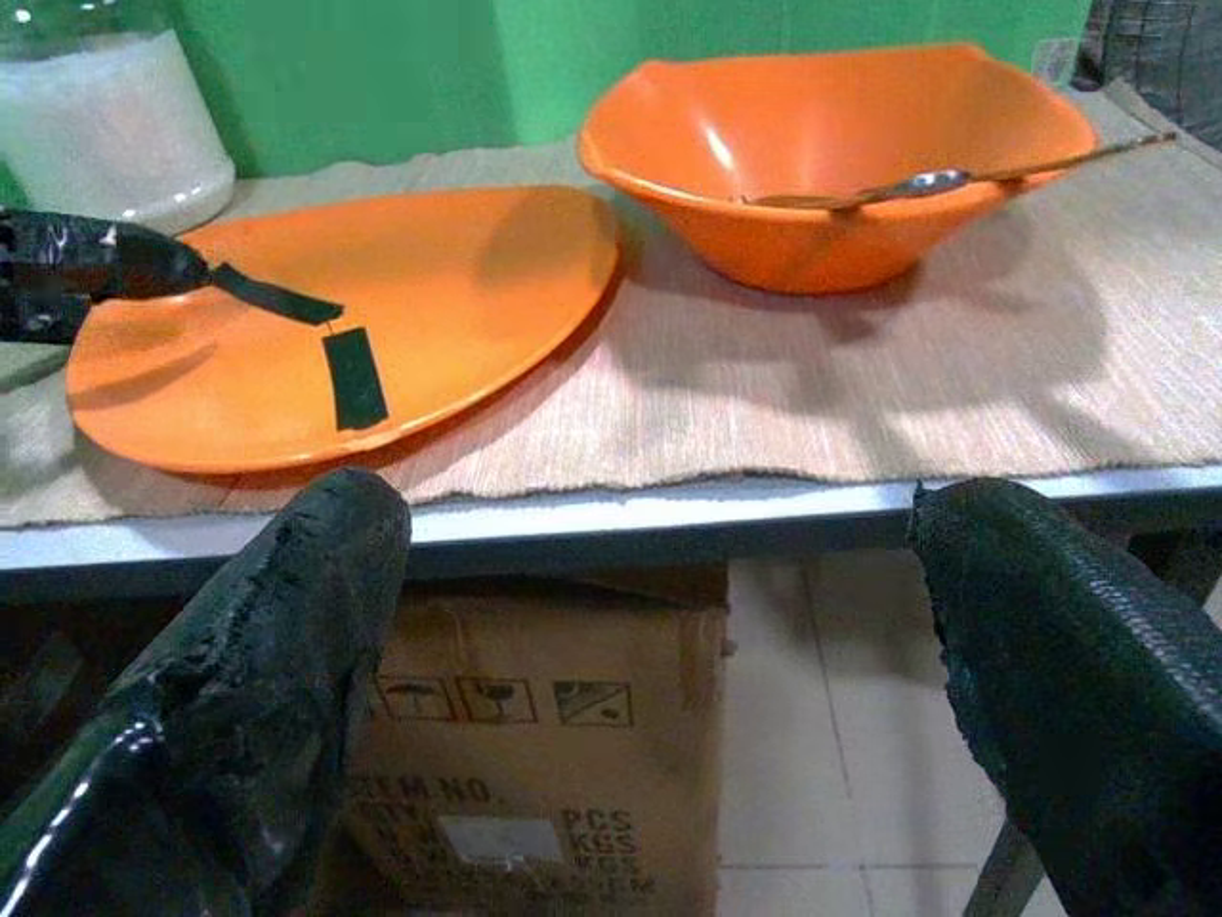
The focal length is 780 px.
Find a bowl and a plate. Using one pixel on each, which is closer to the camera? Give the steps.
Bowl: at (701, 134), depth ≈ 37.5 cm
Plate: at (468, 285), depth ≈ 34.1 cm
Depths: 34.1 < 37.5
Closer to the camera: plate
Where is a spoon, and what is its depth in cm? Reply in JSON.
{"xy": [944, 180], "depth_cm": 24.9}
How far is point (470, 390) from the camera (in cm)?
27.5
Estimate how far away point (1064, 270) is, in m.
0.31
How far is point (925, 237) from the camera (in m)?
0.27
